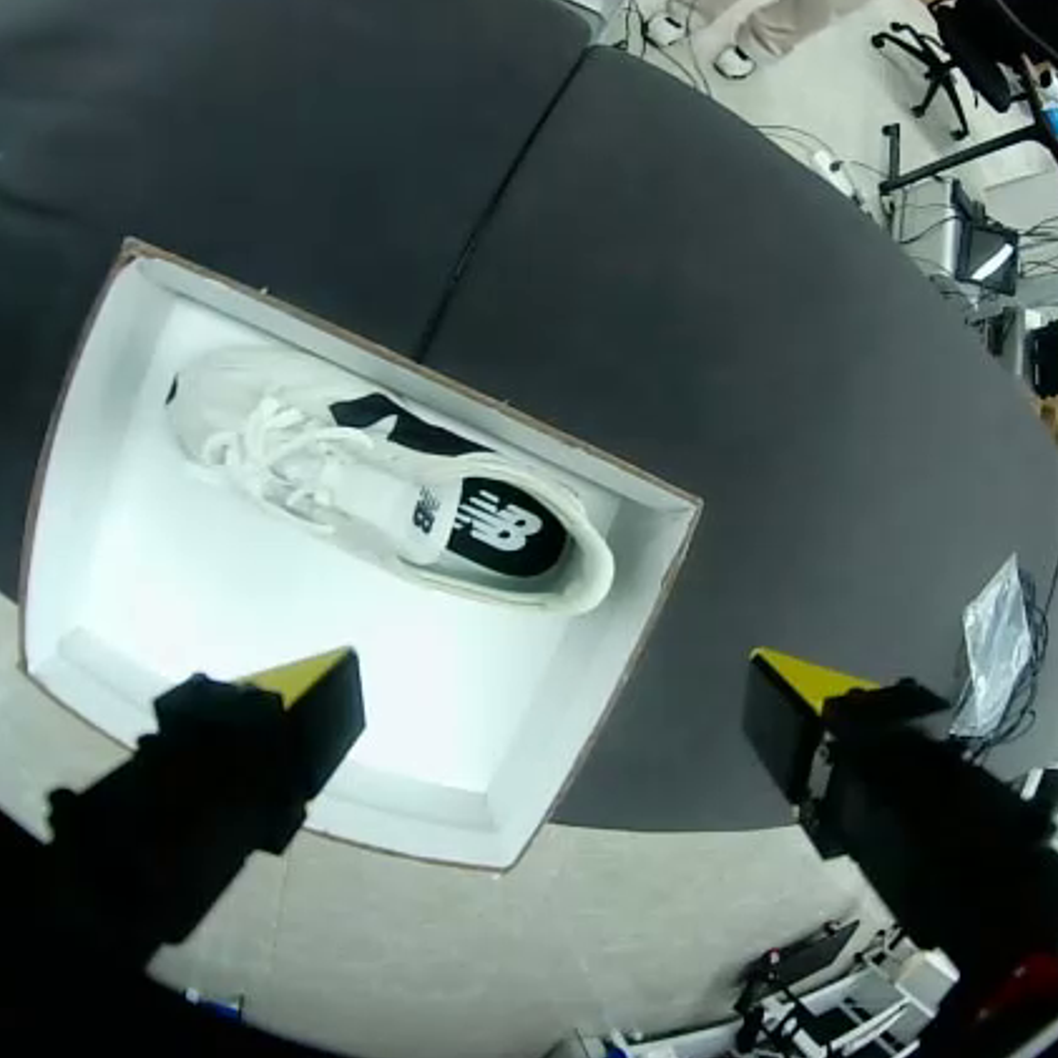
Prompt: Does the sneaker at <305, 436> span less than 18 centimeters in width?
Response: yep

Prompt: Where the sneaker at <305, 436> currently is, that's where the white shoebox at <162, 579> should go; what's the move in the camera's left/right, up/down and forward/back directions? Report lengths in cm. Positive means right and down and forward.
Response: [+15.6, -9.7, -4.9]

